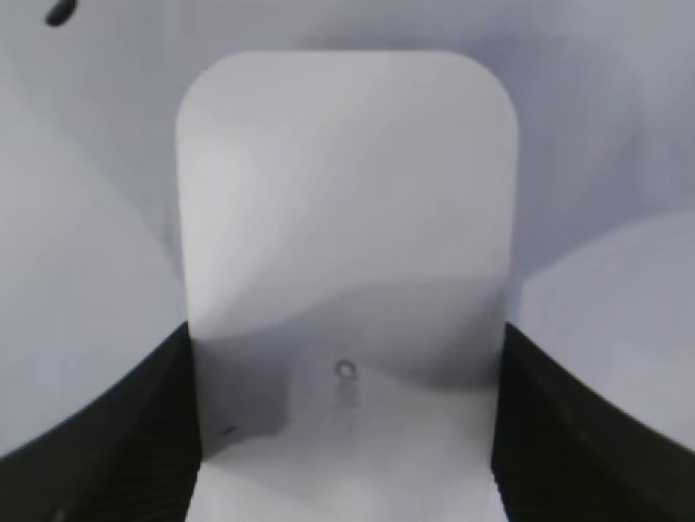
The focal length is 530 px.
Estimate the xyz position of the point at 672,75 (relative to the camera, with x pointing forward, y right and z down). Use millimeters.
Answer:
(150, 90, -46)

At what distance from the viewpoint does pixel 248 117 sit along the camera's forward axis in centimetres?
9.3

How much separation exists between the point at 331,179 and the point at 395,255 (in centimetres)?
1.8

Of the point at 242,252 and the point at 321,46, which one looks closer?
the point at 242,252

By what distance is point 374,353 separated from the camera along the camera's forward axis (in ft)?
0.331

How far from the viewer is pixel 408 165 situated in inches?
3.69

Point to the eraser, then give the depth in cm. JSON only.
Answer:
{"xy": [345, 196], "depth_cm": 9.5}

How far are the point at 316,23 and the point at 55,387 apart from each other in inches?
5.14

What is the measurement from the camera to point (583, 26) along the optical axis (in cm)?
14.3

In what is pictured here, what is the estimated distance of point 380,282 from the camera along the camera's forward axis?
0.098 m

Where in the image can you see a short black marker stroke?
[60,13]

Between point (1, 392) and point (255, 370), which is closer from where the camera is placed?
point (255, 370)

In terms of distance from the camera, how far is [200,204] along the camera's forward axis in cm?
9.7

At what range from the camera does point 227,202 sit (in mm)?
97

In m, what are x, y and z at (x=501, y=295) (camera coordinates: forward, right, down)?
(0.099, 0.028, 0.010)

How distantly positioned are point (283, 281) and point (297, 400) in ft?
0.079

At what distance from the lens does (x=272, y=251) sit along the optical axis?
98 mm

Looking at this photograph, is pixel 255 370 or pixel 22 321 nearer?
pixel 255 370

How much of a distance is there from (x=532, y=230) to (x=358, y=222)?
0.280 ft
